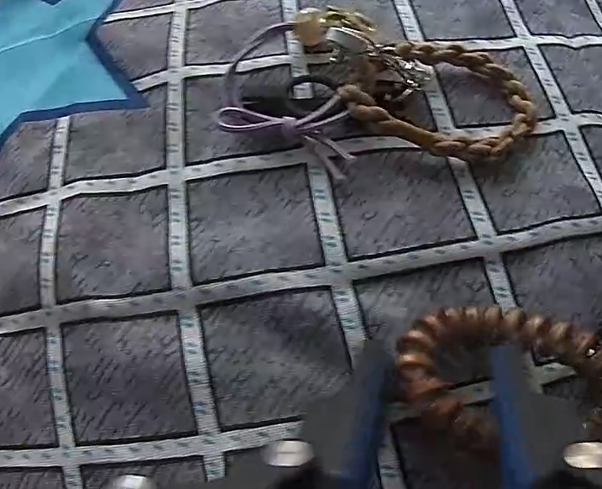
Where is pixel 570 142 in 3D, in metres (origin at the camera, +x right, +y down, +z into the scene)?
(0.088, -0.034, 0.152)

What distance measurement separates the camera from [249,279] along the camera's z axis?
14.0 cm

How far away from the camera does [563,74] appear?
0.535 ft

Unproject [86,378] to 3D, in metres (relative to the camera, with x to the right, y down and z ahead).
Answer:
(-0.061, 0.036, 0.132)

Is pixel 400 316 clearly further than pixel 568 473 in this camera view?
Yes

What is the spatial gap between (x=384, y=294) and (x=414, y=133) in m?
0.048

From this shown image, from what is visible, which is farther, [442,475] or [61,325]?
[61,325]

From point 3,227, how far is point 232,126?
0.280 ft

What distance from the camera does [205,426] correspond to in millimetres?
126

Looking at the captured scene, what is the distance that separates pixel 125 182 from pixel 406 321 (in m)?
0.094

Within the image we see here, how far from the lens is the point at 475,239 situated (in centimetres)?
14.0

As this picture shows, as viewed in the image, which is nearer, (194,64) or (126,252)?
(126,252)

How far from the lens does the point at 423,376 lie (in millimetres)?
119

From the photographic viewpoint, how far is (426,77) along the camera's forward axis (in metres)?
0.161

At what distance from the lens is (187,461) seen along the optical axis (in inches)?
4.81

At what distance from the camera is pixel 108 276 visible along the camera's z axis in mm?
143

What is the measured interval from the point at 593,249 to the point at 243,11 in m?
0.150

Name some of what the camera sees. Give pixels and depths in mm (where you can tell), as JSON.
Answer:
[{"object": "table", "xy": [117, 255], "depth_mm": 146}, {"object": "brown spiral hair tie", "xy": [520, 326]}]
